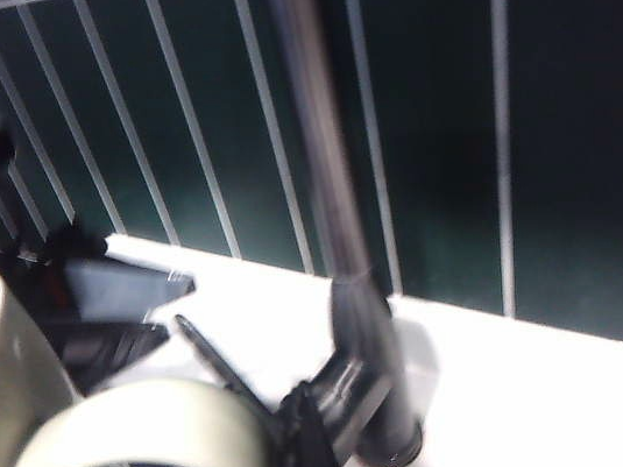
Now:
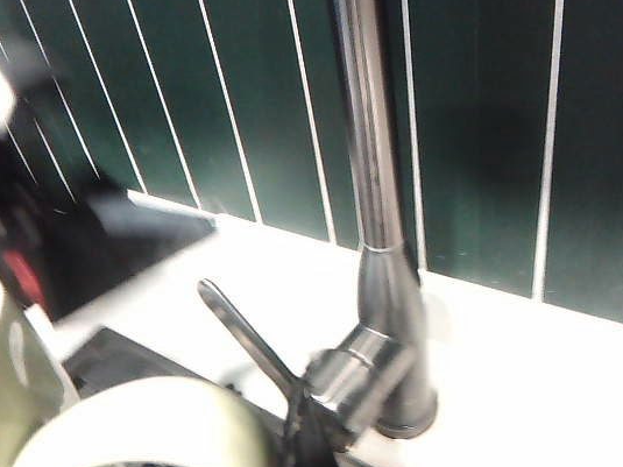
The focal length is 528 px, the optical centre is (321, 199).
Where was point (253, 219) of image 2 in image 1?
[233, 256]
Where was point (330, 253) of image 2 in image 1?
[306, 285]
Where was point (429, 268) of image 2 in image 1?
[405, 292]
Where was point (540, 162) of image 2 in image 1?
[498, 184]
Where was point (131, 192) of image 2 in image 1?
[110, 235]
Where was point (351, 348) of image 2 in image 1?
[325, 380]
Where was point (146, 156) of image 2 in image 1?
[122, 200]
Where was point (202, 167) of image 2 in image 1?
[179, 206]
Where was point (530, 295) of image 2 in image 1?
[502, 313]
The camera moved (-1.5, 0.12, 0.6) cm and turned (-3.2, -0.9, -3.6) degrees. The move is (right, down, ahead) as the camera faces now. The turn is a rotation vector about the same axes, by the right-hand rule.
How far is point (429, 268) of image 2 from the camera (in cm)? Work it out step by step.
Same point in image 1: (405, 292)
Lens distortion: small
Without the rotation = (405, 292) rotated by (3.2, 0.9, 3.6) degrees = (408, 267)
Disparity in x = 408 - 429 = -21 px
Pixels from centre = 408 - 321 = 87 px
Depth = (focal length × move right - pixels from centre × move ahead) / disparity = (528 × (-1.5) - 87 × 0.6) / (-21) = (-792 - 52.2) / (-21) = -844.2 / (-21) = 40.2 cm
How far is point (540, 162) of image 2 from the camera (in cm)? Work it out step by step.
Same point in image 1: (498, 184)
Lens distortion: small
Without the rotation = (498, 184) rotated by (3.2, 0.9, 3.6) degrees = (509, 166)
Disparity in x = 509 - 540 = -31 px
Pixels from centre = 509 - 321 = 188 px
Depth = (focal length × move right - pixels from centre × move ahead) / disparity = (528 × (-1.5) - 188 × 0.6) / (-31) = (-792 - 112.8) / (-31) = -904.8 / (-31) = 29.2 cm
